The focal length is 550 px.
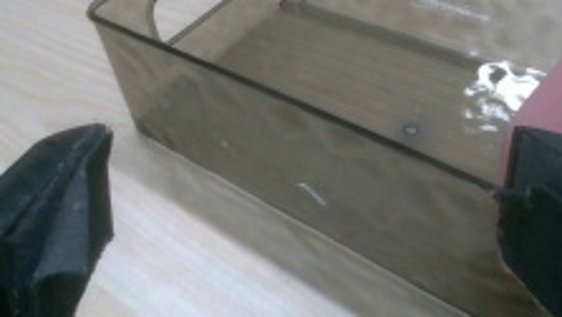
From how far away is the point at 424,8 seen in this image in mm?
317

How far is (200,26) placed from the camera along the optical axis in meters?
0.310

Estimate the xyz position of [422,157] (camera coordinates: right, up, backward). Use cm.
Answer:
(4.2, 0.1, -16.8)

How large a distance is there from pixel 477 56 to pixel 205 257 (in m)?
0.192

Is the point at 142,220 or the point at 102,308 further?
the point at 142,220

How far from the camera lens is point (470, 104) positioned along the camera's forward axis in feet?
0.958

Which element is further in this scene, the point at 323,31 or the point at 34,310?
the point at 323,31

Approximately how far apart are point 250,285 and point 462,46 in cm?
18.7

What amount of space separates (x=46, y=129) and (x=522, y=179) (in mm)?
274

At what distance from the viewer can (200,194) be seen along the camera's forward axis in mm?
265

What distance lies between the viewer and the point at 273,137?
211 mm

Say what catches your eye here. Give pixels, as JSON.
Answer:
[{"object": "clear brownish plastic bin", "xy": [313, 106]}]

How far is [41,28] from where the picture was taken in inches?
14.83

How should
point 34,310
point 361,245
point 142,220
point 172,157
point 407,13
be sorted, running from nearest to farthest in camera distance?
1. point 34,310
2. point 361,245
3. point 142,220
4. point 172,157
5. point 407,13

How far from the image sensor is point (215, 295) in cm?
23.0

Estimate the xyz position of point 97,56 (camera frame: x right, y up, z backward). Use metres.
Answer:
(-0.121, 0.067, -0.349)

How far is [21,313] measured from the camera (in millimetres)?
67

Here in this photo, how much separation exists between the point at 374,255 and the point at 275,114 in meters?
0.074
